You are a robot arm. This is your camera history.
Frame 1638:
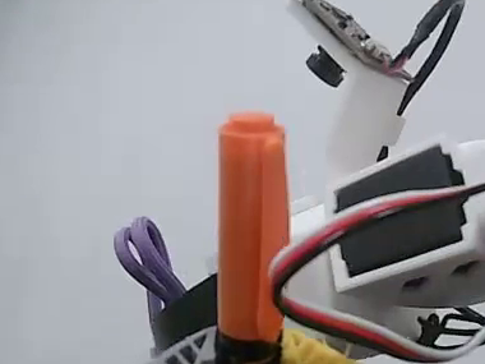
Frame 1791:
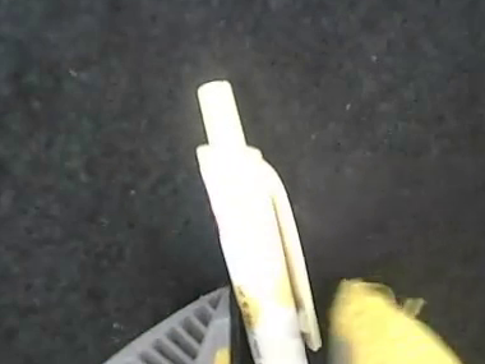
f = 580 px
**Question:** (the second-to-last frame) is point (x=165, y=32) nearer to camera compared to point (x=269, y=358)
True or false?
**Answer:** False.

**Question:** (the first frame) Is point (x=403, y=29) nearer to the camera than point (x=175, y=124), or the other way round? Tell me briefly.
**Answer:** Between point (x=175, y=124) and point (x=403, y=29), the one more in the foreground is point (x=403, y=29).

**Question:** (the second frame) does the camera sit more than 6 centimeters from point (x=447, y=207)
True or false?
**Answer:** True.

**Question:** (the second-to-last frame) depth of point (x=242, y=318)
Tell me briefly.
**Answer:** From the lens, point (x=242, y=318) is about 11.6 centimeters away.

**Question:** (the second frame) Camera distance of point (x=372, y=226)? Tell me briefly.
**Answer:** The z-distance from the camera to point (x=372, y=226) is 14.5 centimeters.

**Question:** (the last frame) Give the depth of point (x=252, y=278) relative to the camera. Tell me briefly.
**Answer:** The depth of point (x=252, y=278) is 12.1 centimeters.

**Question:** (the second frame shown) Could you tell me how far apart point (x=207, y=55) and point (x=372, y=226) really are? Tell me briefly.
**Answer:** Taking depth into account, point (x=207, y=55) and point (x=372, y=226) are 5.8 centimeters apart.

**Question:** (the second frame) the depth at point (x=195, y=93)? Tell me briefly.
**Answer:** The distance from the camera to point (x=195, y=93) is 13.3 centimeters.

